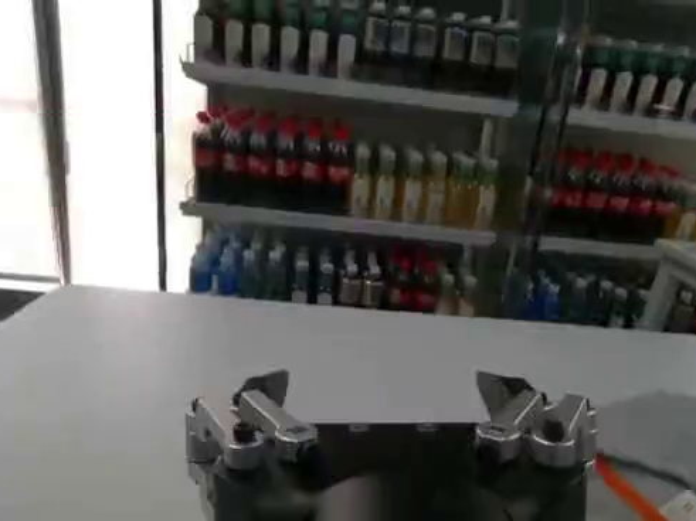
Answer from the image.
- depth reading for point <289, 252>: 1.5 meters
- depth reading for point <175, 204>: 1.9 meters
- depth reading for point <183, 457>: 0.3 meters
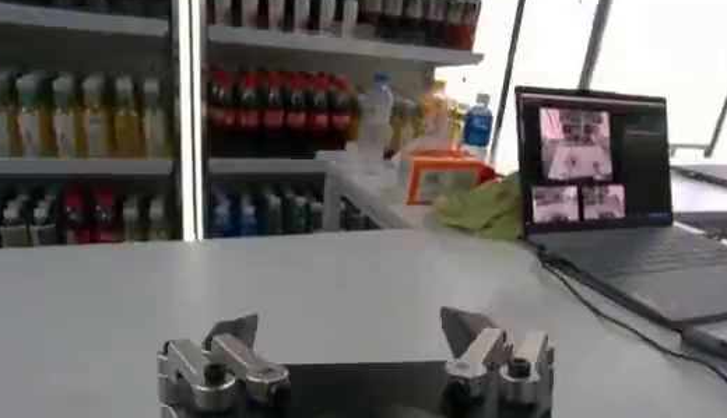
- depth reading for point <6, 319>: 0.4 meters
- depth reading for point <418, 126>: 1.5 meters
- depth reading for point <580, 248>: 0.7 meters
